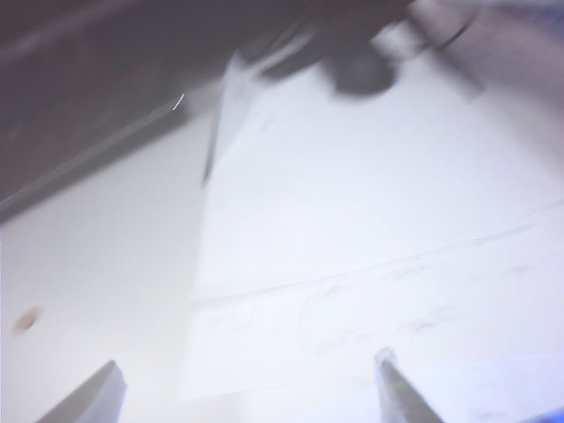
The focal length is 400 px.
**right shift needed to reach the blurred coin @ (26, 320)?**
no

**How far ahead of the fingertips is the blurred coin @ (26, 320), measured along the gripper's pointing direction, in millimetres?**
163

